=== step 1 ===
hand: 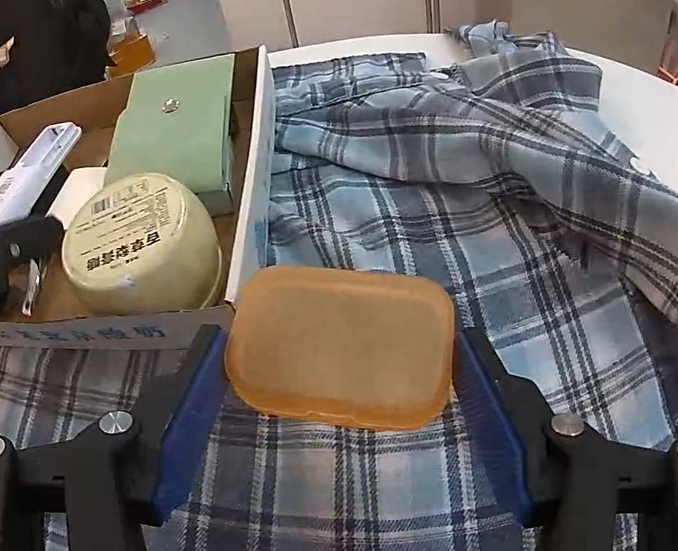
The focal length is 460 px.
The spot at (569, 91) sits 8.9 inches from the camera.
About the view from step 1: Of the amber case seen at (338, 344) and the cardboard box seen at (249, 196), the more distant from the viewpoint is the cardboard box.
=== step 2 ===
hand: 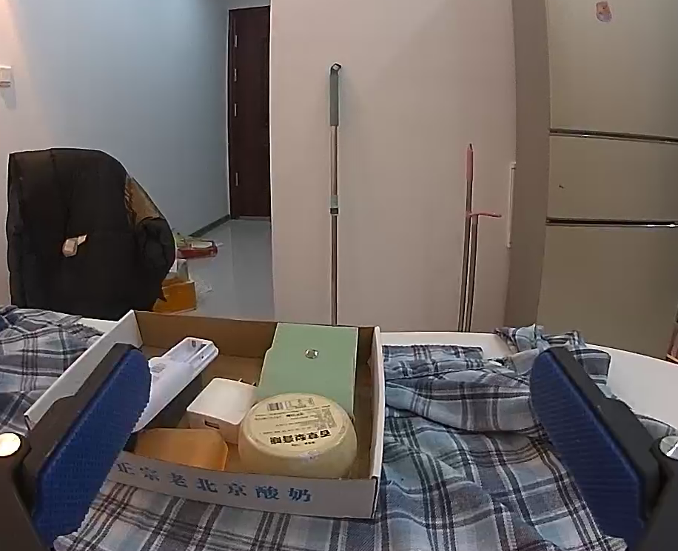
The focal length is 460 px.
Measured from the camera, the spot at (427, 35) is 58.4 inches away.
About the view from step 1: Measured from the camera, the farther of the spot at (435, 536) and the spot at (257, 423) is the spot at (257, 423).
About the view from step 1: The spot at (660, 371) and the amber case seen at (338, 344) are 5.5 inches apart.
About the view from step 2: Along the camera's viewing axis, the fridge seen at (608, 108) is 40.6 inches out.
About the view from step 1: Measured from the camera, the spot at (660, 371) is 6.0 inches away.
